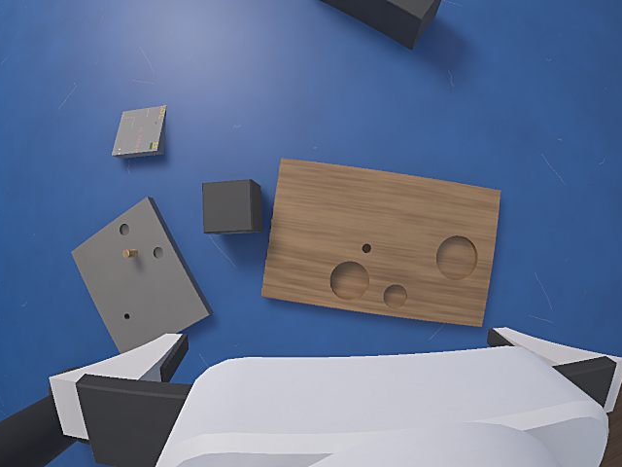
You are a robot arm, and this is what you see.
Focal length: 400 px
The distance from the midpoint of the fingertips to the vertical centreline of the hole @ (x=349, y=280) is 0.006 metres.
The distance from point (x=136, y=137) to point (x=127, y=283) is 0.145 metres.
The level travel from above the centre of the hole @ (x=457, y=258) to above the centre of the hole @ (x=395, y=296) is 0.065 metres.
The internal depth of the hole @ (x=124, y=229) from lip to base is 0.005 metres.
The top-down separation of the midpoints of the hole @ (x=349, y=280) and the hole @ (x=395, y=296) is 0.042 metres.
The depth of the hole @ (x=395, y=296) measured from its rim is 0.007 metres.
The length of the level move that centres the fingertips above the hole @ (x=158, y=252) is 0.173 metres.
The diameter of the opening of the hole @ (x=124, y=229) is 0.012 metres.
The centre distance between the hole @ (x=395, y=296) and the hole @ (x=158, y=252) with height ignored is 0.220 metres.
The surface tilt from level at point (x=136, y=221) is 0°.
